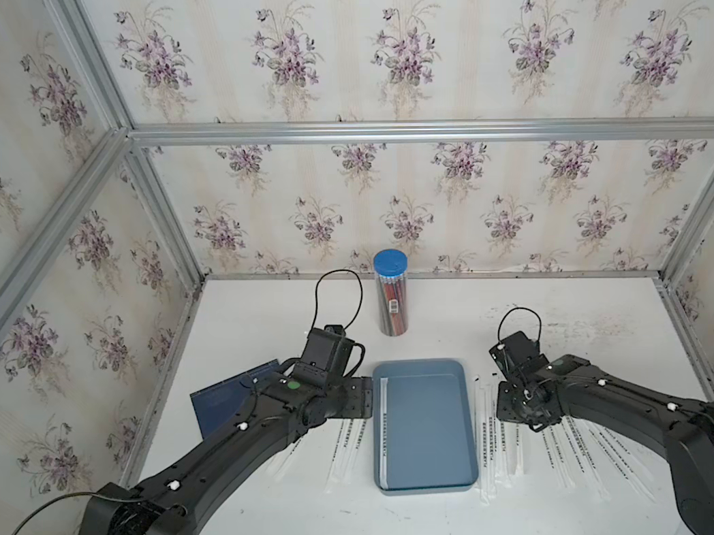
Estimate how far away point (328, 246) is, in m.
1.214
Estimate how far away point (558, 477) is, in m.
0.904
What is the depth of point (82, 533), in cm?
42.9
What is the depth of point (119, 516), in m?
0.453
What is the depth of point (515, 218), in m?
1.166
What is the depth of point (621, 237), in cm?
119.9
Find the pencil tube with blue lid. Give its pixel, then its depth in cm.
(391, 265), 98.3 cm
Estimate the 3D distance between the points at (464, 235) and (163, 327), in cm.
72.9
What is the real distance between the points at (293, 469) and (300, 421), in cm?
35.9
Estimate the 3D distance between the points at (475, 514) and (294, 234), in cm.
73.6
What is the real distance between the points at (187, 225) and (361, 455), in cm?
67.6
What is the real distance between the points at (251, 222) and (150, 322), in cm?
31.2
